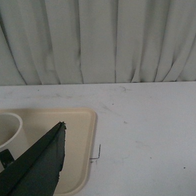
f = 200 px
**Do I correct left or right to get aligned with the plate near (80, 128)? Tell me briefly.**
My answer: left.

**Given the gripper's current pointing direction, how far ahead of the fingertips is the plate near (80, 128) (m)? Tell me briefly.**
Something like 0.257 m.

